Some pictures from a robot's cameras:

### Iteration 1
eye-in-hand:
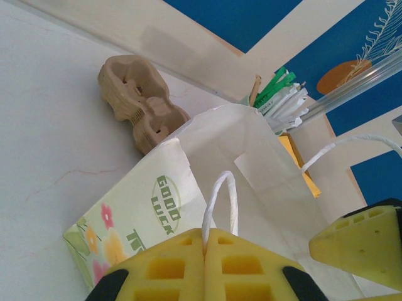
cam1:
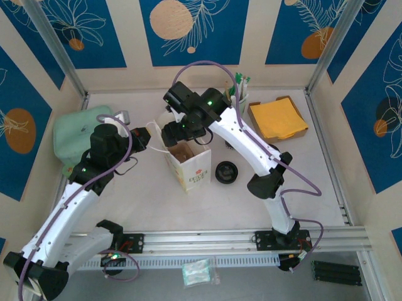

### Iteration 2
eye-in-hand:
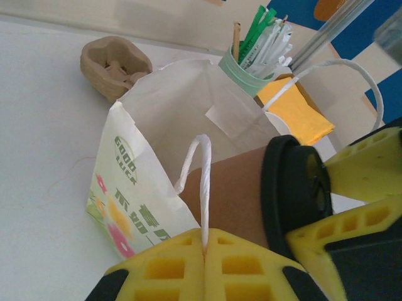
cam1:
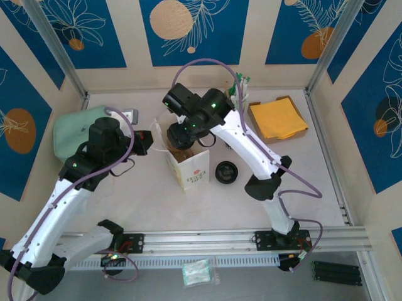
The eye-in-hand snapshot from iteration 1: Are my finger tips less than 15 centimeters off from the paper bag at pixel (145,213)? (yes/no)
yes

